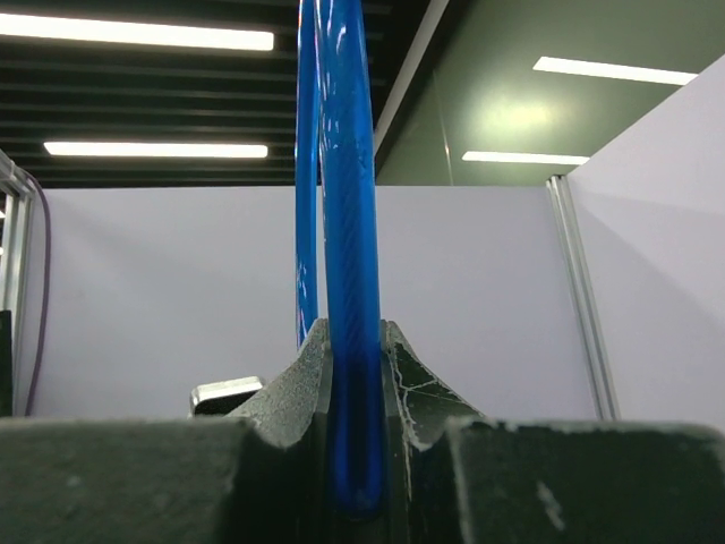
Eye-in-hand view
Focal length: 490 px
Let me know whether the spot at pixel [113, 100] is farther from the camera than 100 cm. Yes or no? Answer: yes
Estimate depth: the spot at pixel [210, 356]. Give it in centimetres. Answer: 82.0
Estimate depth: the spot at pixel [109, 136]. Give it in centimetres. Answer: 253.6
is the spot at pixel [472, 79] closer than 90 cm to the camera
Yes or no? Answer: no
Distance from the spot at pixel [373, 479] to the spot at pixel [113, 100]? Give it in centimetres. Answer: 259.3
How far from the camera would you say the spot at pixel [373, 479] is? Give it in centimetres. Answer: 10.7
